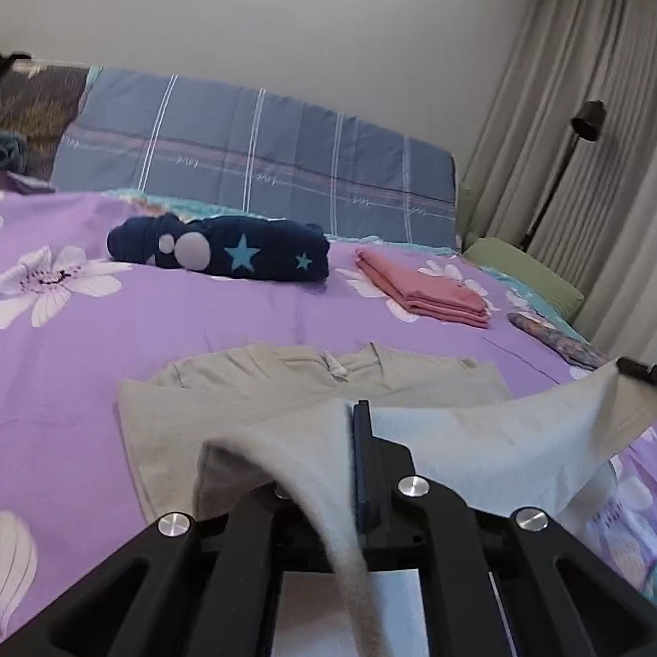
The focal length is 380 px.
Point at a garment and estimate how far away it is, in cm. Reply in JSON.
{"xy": [241, 405], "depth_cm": 29.7}
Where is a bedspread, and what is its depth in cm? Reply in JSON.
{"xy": [47, 349], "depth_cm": 27.5}
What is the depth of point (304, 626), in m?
0.158
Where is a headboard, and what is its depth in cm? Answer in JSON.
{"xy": [256, 151], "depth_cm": 106.9}
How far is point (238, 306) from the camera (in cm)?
45.4
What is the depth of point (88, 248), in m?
0.514
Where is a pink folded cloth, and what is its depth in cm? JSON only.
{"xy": [422, 285], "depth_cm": 66.2}
